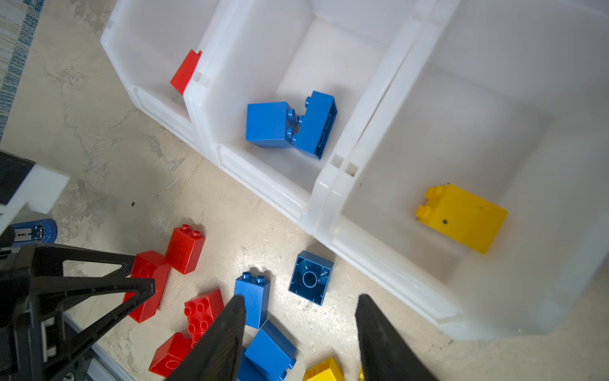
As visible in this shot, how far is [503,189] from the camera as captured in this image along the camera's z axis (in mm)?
168

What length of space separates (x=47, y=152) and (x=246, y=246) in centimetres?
36.4

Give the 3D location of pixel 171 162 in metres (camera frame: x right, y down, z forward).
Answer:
(-0.160, -0.029, 0.264)

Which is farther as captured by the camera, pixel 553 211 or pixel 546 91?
pixel 546 91

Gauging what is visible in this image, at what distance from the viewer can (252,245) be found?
9.03 inches

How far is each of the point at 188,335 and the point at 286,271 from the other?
0.141m

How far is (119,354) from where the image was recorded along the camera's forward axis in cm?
27.0

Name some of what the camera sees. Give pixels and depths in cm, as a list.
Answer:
- containers (263,183): 18.1 cm

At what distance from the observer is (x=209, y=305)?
0.218m

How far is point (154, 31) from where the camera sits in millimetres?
215

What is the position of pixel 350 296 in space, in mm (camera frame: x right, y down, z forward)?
(46, 95, 200)

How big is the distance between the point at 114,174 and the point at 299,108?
0.267 metres

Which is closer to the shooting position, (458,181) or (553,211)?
(553,211)

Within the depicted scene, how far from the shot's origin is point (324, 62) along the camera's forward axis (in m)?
0.212

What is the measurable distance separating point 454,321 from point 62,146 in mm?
510

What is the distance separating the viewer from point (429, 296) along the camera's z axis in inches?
5.64

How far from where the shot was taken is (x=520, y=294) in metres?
0.111

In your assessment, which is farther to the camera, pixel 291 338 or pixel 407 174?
pixel 291 338
